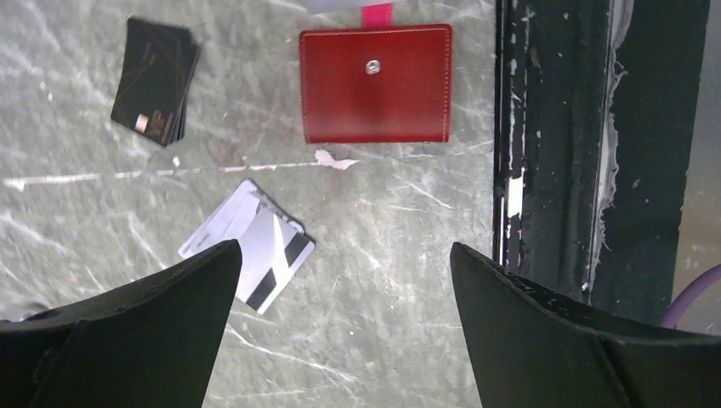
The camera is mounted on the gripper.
Question: If the black card @ (161,47) were removed, would the number of items to the left of the gripper, from the camera's view, go down?
Answer: yes

Question: Which side, right or left, should the arm veer to deliberately nudge the black card @ (161,47)?
Answer: left

